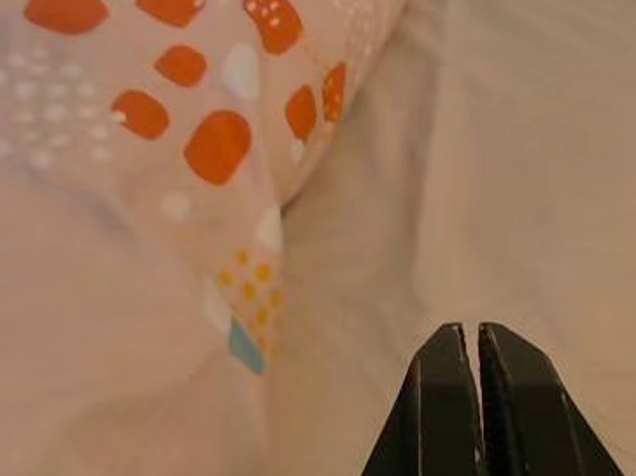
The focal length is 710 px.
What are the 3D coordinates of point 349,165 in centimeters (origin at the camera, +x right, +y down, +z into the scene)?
(1.9, -4.2, 41.4)

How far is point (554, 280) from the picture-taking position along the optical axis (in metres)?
0.332

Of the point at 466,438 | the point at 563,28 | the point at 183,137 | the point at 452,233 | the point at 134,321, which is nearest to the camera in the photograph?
the point at 466,438

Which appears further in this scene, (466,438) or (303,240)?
(303,240)

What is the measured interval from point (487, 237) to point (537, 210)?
34mm

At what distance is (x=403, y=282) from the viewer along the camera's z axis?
0.348 metres

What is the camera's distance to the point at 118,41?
11.80 inches

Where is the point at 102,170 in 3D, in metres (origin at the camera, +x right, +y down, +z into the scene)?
(-0.074, -0.024, 0.261)

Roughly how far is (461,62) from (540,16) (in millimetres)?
88

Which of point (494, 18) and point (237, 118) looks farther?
point (494, 18)

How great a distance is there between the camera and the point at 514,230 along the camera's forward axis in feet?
1.184

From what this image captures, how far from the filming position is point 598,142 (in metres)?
0.405

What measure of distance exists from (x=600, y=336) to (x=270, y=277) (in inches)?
5.86

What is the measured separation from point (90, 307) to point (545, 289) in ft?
0.673

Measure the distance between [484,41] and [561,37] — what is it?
0.055 metres

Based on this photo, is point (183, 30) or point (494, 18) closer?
point (183, 30)

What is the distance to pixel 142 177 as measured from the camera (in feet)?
0.876

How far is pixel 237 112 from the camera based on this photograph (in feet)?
1.019

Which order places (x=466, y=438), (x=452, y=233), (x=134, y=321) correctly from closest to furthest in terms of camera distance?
1. (x=466, y=438)
2. (x=134, y=321)
3. (x=452, y=233)

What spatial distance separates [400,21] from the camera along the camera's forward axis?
1.727 feet

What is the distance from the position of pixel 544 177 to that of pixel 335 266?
0.428ft

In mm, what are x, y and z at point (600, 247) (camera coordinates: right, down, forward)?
(142, 5, 342)

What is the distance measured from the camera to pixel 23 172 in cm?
25.1
